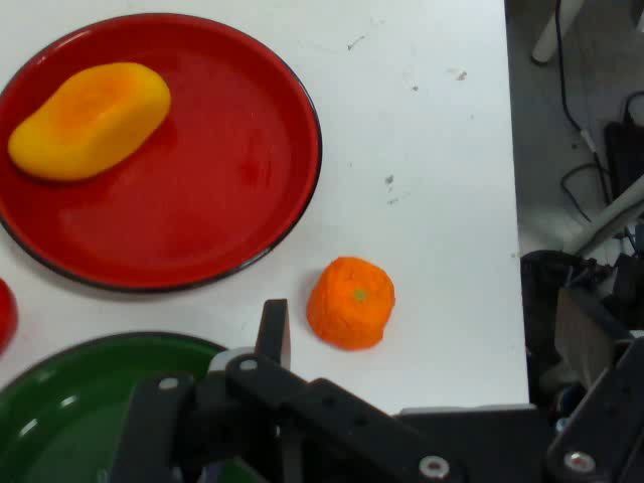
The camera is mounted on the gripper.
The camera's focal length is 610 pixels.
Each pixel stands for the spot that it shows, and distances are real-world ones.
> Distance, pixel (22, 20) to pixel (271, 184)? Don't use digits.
twenty-six centimetres
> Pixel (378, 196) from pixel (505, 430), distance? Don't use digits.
thirty-nine centimetres
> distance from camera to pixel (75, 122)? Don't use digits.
forty-two centimetres
